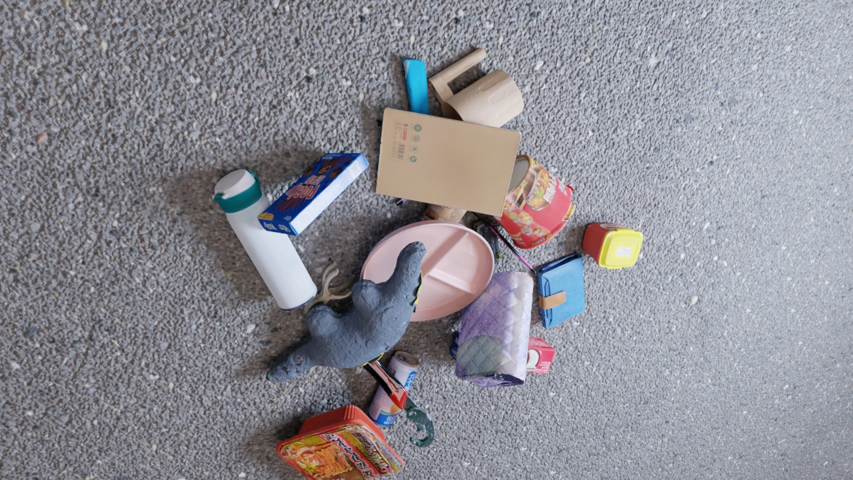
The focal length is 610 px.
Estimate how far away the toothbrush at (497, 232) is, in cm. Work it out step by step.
Edge pixels: (474, 212), (535, 272)
True size across the view ≈ 14.8 cm
Size in the image = √((535 - 474)² + (272 - 212)²) = 86 px
Depth = focal length · true size / size in the image = 610 · 14.8 / 86 = 105.0 cm
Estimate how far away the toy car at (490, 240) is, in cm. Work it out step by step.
Edge pixels: (475, 220), (502, 257)
True size across the view ≈ 8.3 cm
Size in the image = √((502 - 475)² + (257 - 220)²) = 46 px
Depth = focal length · true size / size in the image = 610 · 8.3 / 46 = 110.1 cm
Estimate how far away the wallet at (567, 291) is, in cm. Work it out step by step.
Edge pixels: (558, 259), (563, 322)
True size across the view ≈ 12.4 cm
Size in the image = √((563 - 558)² + (322 - 259)²) = 63 px
Depth = focal length · true size / size in the image = 610 · 12.4 / 63 = 120.1 cm
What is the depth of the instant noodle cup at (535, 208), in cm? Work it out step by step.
Edge pixels: (559, 180), (513, 243)
True size across the view ≈ 13.2 cm
Size in the image = √((559 - 513)² + (243 - 180)²) = 78 px
Depth = focal length · true size / size in the image = 610 · 13.2 / 78 = 103.2 cm
